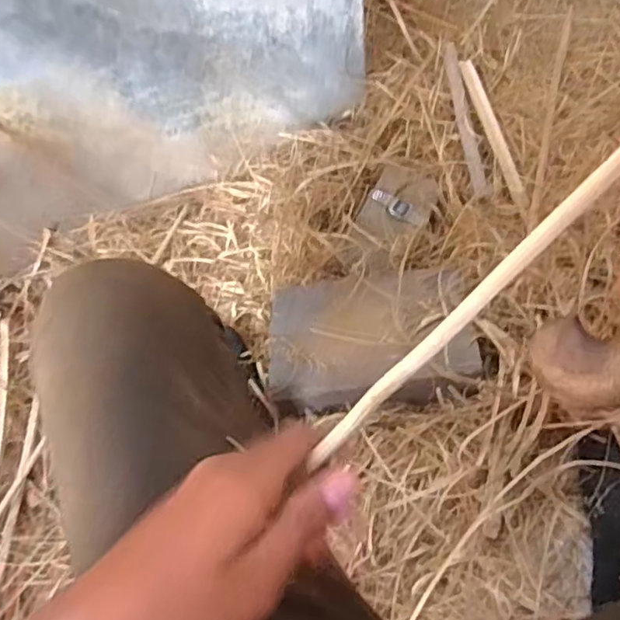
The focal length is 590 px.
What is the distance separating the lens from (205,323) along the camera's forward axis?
1.526ft

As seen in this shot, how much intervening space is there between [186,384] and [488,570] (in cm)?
48.7

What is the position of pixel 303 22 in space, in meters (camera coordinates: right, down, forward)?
(-0.007, -0.432, 0.873)

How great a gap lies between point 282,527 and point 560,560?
0.589 meters

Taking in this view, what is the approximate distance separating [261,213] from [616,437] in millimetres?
607

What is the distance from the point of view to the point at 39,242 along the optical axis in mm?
1003

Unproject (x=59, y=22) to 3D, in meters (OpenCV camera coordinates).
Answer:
(-0.306, -0.357, 0.756)

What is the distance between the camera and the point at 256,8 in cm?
83.2

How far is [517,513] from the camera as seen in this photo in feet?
2.419

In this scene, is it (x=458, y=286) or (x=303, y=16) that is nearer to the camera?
(x=458, y=286)

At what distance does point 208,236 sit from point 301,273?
0.670 ft

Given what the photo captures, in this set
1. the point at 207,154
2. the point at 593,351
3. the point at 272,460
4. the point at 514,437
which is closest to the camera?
the point at 593,351

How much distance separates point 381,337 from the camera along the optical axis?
2.575 feet

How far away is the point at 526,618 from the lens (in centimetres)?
67.9

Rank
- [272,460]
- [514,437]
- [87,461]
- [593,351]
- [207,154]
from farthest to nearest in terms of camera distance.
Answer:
[207,154]
[514,437]
[87,461]
[272,460]
[593,351]

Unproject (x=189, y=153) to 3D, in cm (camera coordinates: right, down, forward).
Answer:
(-19.3, -25.9, 98.8)

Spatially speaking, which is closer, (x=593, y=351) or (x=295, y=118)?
(x=593, y=351)

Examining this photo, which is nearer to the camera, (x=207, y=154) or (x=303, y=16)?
(x=303, y=16)

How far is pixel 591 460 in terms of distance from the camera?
0.715 metres

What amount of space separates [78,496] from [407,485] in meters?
0.460

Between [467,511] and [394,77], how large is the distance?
72.9 centimetres

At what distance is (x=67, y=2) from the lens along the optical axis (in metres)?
0.743

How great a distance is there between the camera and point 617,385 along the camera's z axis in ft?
0.832
